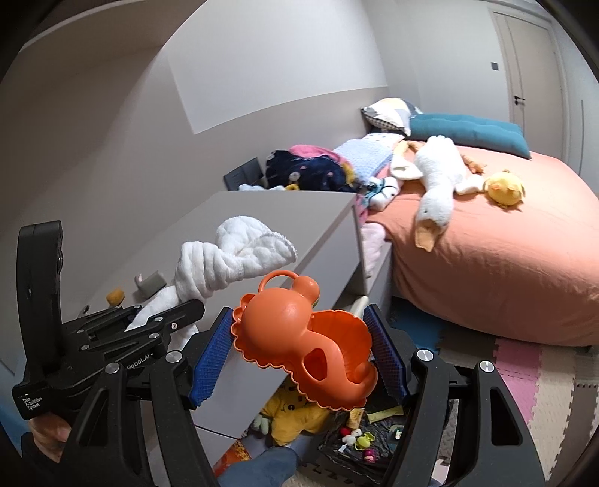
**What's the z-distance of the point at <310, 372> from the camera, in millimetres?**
Its depth is about 92 millimetres.

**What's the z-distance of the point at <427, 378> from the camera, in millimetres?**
Its depth is about 60 millimetres.

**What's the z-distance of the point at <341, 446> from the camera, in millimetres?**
Its depth is about 595 millimetres.

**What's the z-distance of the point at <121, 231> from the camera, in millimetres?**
Its depth is about 495 millimetres.

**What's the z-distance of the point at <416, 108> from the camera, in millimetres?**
Its depth is about 1665 millimetres.

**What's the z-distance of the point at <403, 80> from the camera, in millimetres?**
Its depth is about 1952 millimetres.

